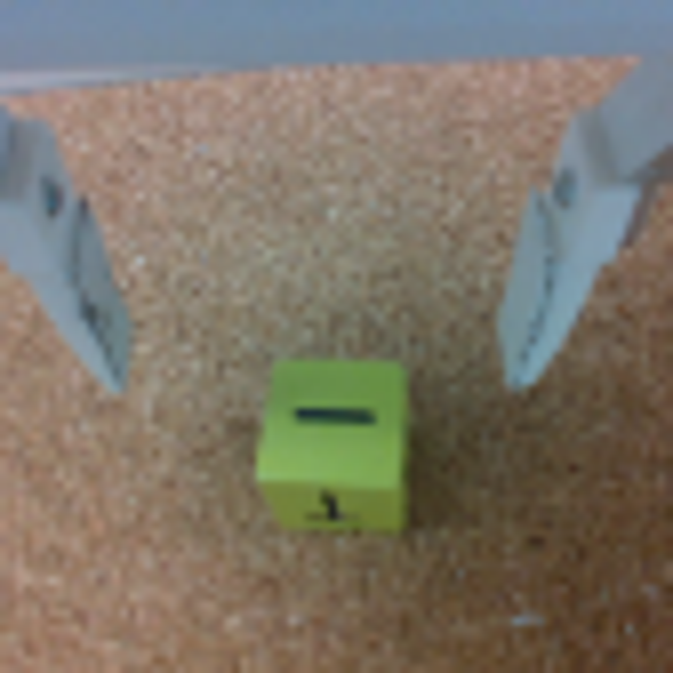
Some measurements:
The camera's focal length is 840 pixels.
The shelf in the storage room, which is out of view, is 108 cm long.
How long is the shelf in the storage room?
The shelf in the storage room is 108 cm long.
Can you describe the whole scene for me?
A gripper with two pale grey fingers is open over a speckled brown, cork-like surface. A yellow-green cube with black marks on its visible faces sits near the middle, lower in the view than the fingertips. A grey-blue band runs across the top of the picture, and the image is a bit blurry.
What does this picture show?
It shows a yellow-green cube with black markings on a speckled brown surface, with two gripper fingers above it on either side.
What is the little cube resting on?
The cube is resting on a speckled brown surface that looks like cork.
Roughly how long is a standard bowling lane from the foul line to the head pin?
About 18 metres (60 feet).
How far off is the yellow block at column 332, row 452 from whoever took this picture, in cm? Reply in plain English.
The yellow block at column 332, row 452 has a depth from the camera of 20.0cm.
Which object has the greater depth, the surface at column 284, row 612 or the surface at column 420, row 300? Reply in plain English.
Out of the surface at column 284, row 612 and the surface at column 420, row 300, the one further from the camera is the surface at column 420, row 300.
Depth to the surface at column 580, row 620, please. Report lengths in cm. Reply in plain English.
The depth at the surface at column 580, row 620 is 20.8cm.
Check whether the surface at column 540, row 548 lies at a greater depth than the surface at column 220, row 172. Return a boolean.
false
